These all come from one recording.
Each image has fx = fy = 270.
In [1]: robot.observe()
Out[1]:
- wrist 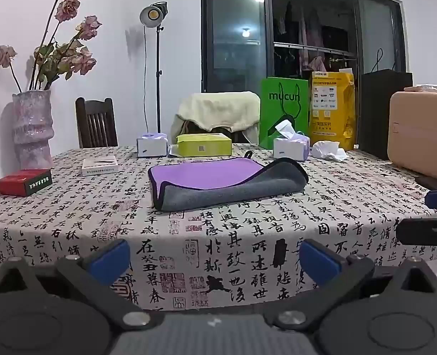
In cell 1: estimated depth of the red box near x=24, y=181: 44.8 cm
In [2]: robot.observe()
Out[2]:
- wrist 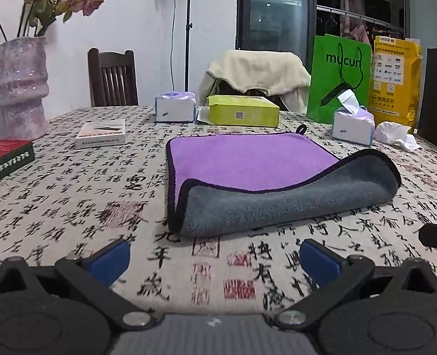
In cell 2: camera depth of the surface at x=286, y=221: 25.6 cm
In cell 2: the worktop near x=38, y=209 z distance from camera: 25.5 cm
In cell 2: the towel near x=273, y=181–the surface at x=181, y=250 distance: 17.0 cm
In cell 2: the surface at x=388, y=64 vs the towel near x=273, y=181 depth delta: 31.6 cm
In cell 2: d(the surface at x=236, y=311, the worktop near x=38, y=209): 24.4 cm
